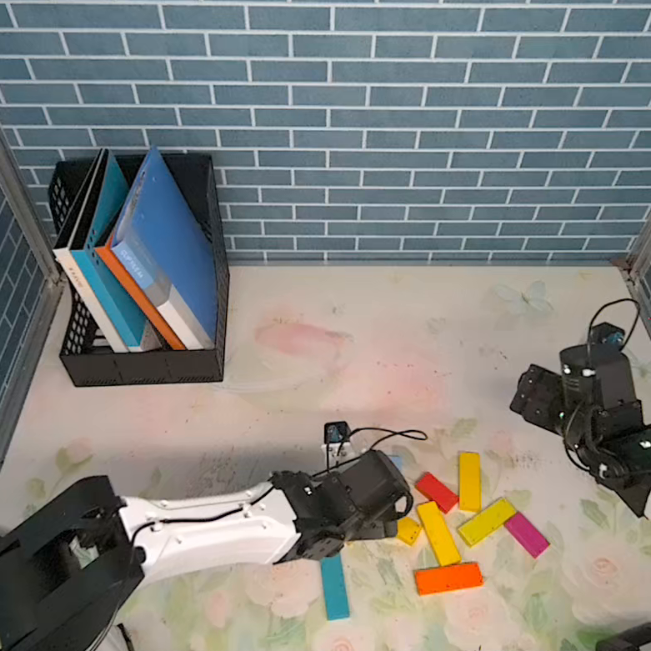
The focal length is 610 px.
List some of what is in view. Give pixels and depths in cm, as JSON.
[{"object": "orange spine book", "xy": [153, 318], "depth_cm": 94.4}, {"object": "orange block", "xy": [436, 581], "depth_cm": 85.1}, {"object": "teal book", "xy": [112, 299], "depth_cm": 89.3}, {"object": "black mesh book basket", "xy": [92, 356], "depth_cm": 110.4}, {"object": "white black book", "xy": [102, 322], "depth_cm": 93.3}]
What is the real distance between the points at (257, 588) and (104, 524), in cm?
42.4
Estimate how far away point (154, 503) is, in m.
0.504
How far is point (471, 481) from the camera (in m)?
0.935
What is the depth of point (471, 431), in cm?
100.3
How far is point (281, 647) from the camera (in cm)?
79.9
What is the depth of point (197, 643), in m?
0.801
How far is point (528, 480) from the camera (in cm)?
95.7
